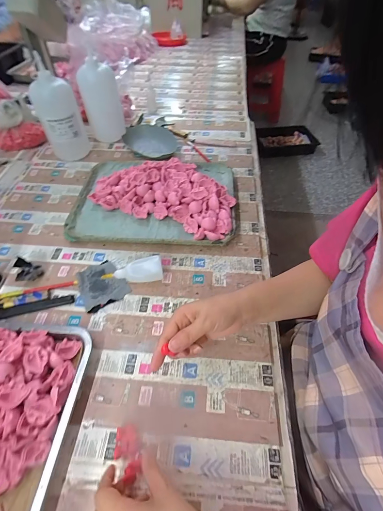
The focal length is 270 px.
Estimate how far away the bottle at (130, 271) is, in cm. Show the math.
Edge pixels: (101, 277), (162, 267)
Actual span ≈ 10.8 cm
Apparent span = sqrt((162 - 101)^2 + (277 - 267)^2) = 62 px
Distance from the camera = focal length * actual span / apparent span = 270 * 10.8 / 62 = 47.0 cm
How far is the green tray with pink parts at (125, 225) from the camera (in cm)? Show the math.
Edge pixels: (70, 211), (236, 214)
Actual span ≈ 35.9 cm
Apparent span = sqrt((236 - 70)^2 + (214 - 211)^2) = 166 px
Distance from the camera = focal length * actual span / apparent span = 270 * 35.9 / 166 = 58.4 cm
